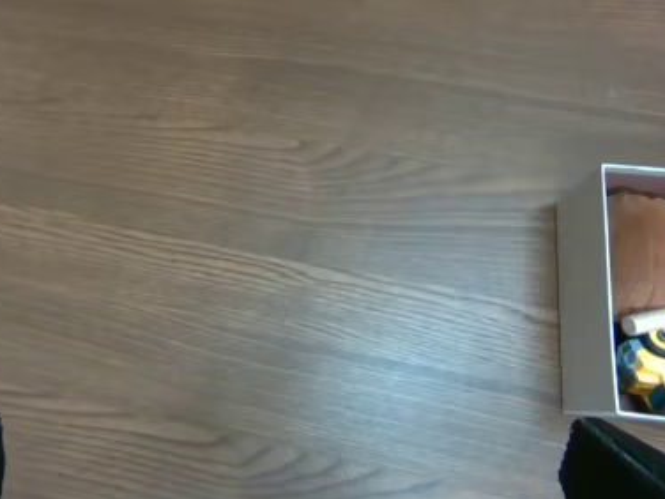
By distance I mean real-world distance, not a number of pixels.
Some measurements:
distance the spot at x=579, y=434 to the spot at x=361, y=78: 53 cm
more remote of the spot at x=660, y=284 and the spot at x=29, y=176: the spot at x=29, y=176
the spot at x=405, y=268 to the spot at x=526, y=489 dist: 21 cm
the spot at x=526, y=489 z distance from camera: 49 cm
